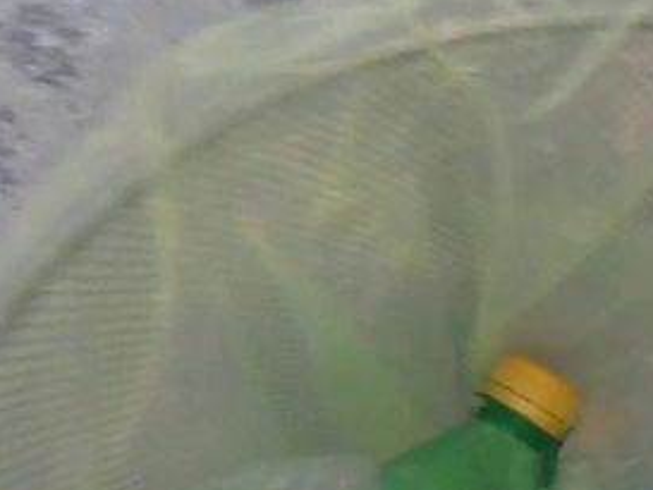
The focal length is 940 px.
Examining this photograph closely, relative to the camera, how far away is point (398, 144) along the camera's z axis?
0.735 feet

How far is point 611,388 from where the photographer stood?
30.5cm

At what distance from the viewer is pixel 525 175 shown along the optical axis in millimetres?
233

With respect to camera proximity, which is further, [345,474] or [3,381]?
[345,474]

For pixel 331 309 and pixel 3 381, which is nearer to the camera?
pixel 3 381

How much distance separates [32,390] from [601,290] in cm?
15.9

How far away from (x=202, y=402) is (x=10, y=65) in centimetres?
24.4

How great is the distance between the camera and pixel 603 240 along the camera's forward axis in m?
0.248

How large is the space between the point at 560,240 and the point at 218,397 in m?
0.100

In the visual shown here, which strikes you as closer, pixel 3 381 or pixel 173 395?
pixel 3 381

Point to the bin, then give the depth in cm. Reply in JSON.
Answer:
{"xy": [161, 316], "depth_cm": 21.5}

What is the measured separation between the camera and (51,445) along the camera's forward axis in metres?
0.197

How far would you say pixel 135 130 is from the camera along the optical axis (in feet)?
0.656

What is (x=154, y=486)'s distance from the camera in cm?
22.4

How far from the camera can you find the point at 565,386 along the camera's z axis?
0.302 m

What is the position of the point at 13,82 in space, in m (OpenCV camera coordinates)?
(-0.141, -0.073, 0.426)

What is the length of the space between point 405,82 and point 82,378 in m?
0.096

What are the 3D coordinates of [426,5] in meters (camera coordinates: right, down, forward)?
(0.022, -0.053, 0.203)
